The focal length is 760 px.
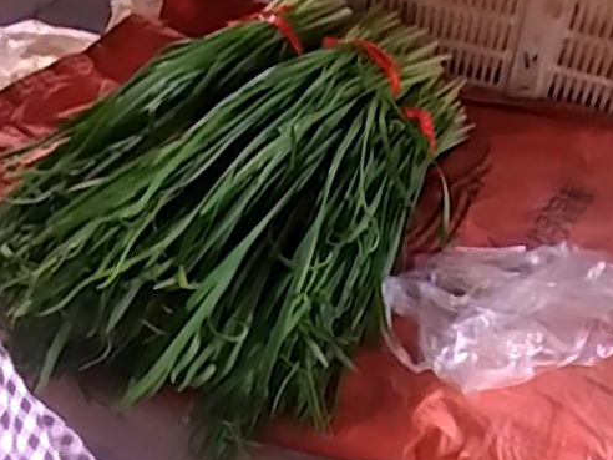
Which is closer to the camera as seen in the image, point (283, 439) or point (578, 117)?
point (283, 439)

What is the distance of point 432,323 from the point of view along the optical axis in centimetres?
62.3

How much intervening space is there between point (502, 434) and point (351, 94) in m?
0.323

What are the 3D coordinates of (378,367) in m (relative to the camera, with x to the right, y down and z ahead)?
(0.059, 0.111, 0.615)

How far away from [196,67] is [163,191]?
0.182m

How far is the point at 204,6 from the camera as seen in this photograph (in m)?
0.922

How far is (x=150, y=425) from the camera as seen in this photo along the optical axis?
587 millimetres

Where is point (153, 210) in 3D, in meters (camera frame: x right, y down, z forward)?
(-0.110, -0.015, 0.565)

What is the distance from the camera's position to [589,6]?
76.2cm

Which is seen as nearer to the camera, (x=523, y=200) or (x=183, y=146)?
(x=183, y=146)

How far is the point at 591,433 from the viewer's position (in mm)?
563

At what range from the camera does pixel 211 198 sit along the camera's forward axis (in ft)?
1.850

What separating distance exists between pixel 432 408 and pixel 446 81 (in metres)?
0.407

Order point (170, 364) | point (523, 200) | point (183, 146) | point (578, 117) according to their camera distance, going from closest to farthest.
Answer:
point (170, 364)
point (183, 146)
point (523, 200)
point (578, 117)

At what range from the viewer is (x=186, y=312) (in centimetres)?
55.7

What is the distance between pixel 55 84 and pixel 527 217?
0.509 metres

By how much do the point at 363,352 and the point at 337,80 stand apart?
9.58 inches

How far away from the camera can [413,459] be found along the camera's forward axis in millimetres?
571

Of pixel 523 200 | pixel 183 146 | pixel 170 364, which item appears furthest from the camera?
pixel 523 200

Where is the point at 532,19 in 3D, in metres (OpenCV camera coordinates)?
(0.244, -0.228, 0.803)

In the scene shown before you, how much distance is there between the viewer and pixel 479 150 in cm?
81.6

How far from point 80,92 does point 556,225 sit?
516 millimetres

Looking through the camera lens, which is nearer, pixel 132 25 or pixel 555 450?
pixel 555 450
